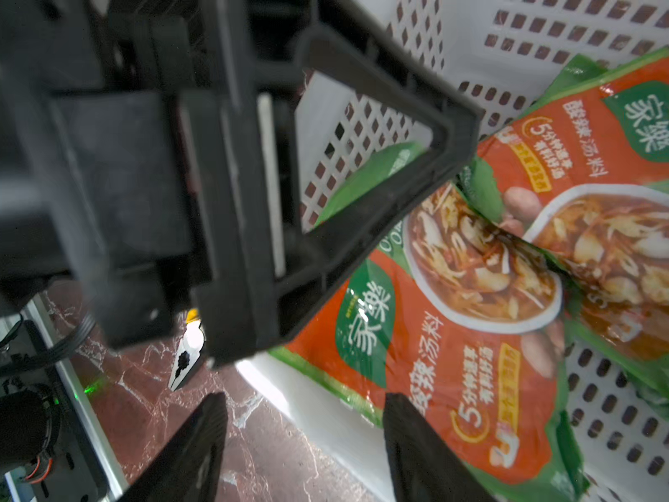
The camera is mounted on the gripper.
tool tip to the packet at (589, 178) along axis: 8.1 cm
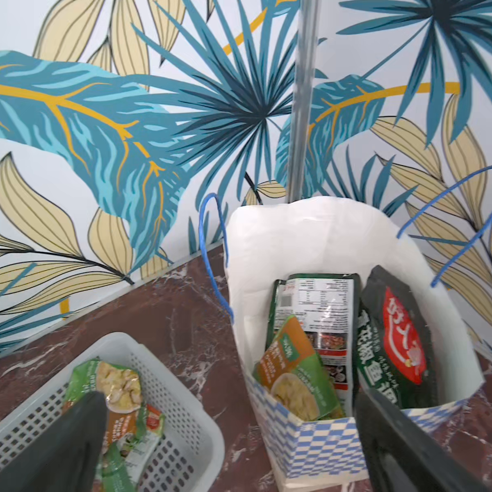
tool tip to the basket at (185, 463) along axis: 16.9 cm
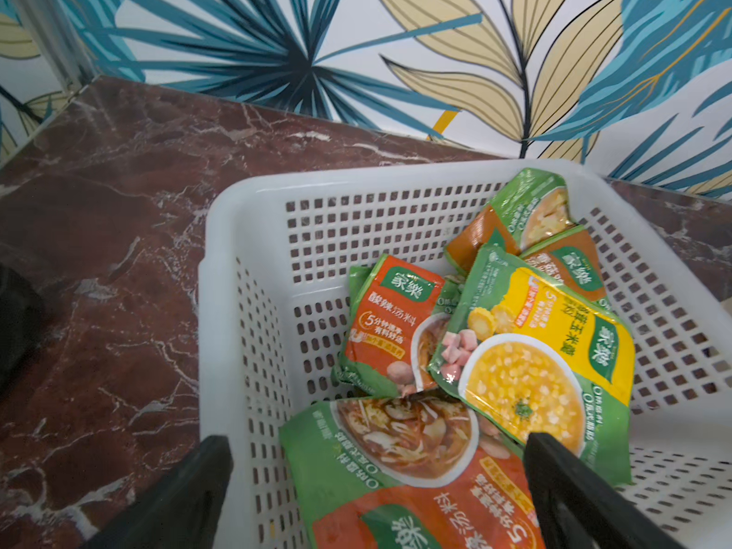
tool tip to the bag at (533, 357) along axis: 12.9 cm
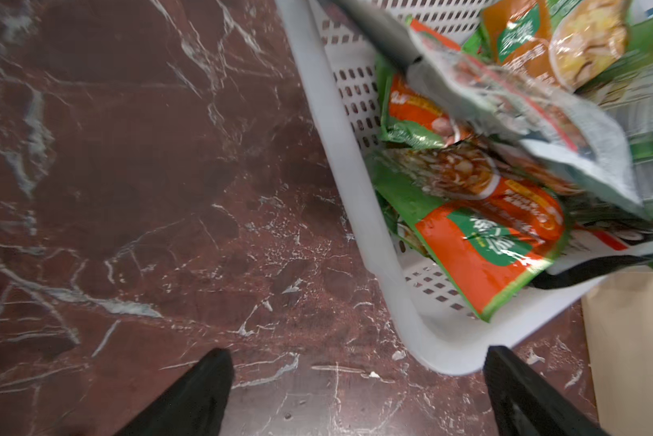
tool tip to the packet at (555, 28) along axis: 24.9 cm
